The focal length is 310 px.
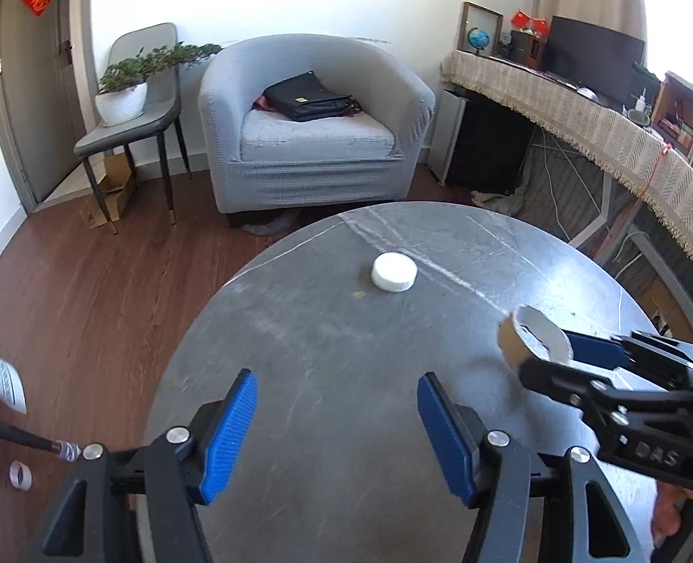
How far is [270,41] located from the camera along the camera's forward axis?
0.933 metres

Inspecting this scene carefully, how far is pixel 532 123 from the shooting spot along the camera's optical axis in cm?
120.4

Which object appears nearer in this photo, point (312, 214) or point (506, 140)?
point (312, 214)

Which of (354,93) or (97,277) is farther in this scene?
(354,93)

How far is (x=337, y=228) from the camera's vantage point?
25.7cm

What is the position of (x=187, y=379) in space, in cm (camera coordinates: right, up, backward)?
(-9.1, -5.5, -15.2)

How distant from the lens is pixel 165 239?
1.006m

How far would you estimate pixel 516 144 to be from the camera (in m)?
1.286

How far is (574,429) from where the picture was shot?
5.66 inches

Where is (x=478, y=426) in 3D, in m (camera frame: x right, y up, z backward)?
(0.042, -0.044, -0.082)

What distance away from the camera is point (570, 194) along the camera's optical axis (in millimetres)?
1134

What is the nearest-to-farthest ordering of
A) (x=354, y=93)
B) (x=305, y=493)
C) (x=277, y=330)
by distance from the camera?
1. (x=305, y=493)
2. (x=277, y=330)
3. (x=354, y=93)

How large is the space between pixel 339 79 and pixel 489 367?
1222 millimetres

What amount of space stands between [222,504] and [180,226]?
3.824 feet

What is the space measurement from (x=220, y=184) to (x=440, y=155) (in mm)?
1080

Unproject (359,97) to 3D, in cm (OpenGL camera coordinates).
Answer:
(5.4, 69.4, -100.8)

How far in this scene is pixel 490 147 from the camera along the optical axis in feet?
4.229

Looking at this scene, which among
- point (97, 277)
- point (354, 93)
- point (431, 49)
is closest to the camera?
point (97, 277)

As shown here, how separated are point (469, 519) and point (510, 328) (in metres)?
0.105

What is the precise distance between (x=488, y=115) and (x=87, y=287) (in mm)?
1814

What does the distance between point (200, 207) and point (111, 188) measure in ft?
2.087

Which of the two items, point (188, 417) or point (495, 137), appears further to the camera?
point (495, 137)

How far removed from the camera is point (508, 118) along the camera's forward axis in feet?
3.866
